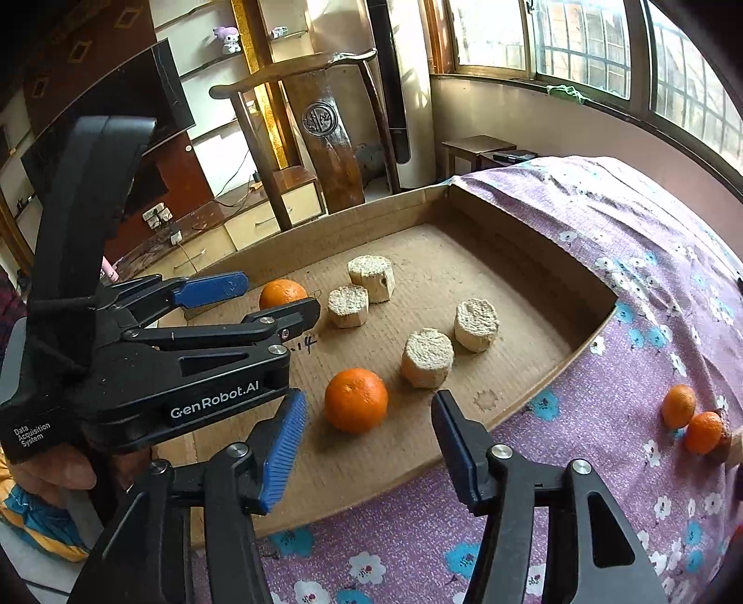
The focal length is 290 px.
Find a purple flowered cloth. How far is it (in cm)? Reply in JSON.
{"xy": [406, 546], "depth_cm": 11.3}
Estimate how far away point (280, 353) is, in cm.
10.2
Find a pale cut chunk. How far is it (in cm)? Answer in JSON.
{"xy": [429, 353], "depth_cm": 14.4}
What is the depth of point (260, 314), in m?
0.128
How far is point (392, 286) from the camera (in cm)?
21.2
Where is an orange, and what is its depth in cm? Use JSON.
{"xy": [357, 393], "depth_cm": 13.8}
